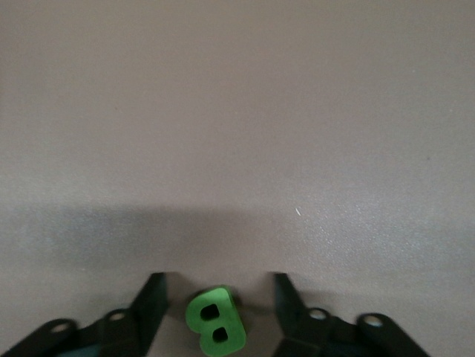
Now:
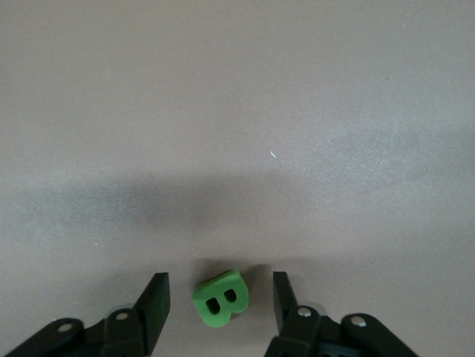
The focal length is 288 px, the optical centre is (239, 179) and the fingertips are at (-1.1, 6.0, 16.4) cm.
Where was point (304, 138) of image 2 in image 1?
[333, 201]
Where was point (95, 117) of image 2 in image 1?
[120, 134]
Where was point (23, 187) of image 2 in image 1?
[23, 190]
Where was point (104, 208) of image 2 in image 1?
[103, 231]
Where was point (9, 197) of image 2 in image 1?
[4, 197]
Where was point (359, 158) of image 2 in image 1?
[389, 235]
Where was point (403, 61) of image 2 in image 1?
[446, 144]
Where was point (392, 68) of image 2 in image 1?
[434, 148]
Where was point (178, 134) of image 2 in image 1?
[202, 170]
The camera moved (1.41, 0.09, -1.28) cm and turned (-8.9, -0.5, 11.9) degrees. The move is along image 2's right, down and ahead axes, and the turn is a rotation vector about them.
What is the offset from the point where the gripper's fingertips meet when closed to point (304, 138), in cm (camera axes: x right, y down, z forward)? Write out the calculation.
In image 1: (333, 201)
Lens distortion: small
With the camera's turn undone = (333, 201) rotated by (8.9, 0.5, -11.9) degrees = (334, 136)
Disparity in x = 334 - 304 = 30 px
Pixels from centre = 334 - 239 = 95 px
Depth = (focal length * move right - pixels from centre * move ahead) / disparity = (288 * 1.41 - 95 * (-1.28)) / 30 = (406.08 - (-121.6)) / 30 = 527.68 / 30 = 17.6 cm
Right of the camera = (x - centre x) * depth / focal length = (304 - 239) * 17.6 / 288 = 4.0 cm
Down from the camera = (y - centre y) * depth / focal length = (138 - 179) * 17.6 / 288 = -2.5 cm
From the fingertips = (right, down, depth) - fingertips = (4.0, -2.5, 17.6) - (-1.1, 6.0, 16.4) = (5.1, -8.5, 1.2) cm
Is that point where the fingertips would close? no
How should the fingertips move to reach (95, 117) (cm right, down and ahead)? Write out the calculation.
In image 1: (120, 134)
Lens distortion: small
With the camera's turn undone = (120, 134) rotated by (8.9, 0.5, -11.9) degrees = (108, 114)
Disparity in x = 108 - 95 = 13 px
Pixels from centre = 108 - 239 = -131 px
Depth = (focal length * move right - pixels from centre * move ahead) / disparity = (288 * 1.41 - (-131) * (-1.28)) / 13 = (406.08 - 167.68) / 13 = 238.4 / 13 = 18.3 cm
Right of the camera = (x - centre x) * depth / focal length = (95 - 239) * 18.3 / 288 = -9.2 cm
Down from the camera = (y - centre y) * depth / focal length = (117 - 179) * 18.3 / 288 = -3.9 cm
From the fingertips = (right, down, depth) - fingertips = (-9.2, -3.9, 18.3) - (-1.1, 6.0, 16.4) = (-8.1, -9.9, 1.9) cm
Is that point where the fingertips would close? no
